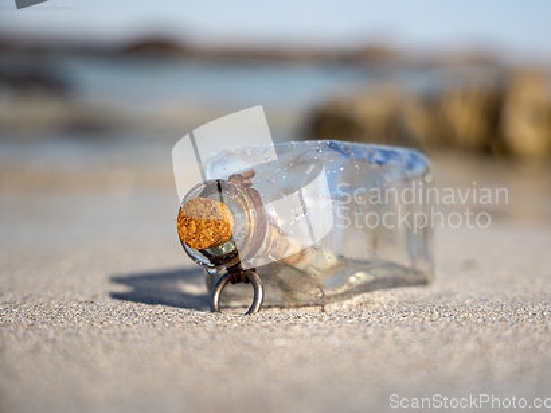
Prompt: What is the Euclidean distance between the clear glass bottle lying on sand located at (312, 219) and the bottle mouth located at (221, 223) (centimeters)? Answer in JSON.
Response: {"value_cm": 4}

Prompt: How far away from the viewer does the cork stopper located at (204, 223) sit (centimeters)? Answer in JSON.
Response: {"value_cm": 21}

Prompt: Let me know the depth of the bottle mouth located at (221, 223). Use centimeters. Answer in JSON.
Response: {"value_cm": 21}

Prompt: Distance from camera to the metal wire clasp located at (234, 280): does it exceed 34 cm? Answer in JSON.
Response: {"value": false}

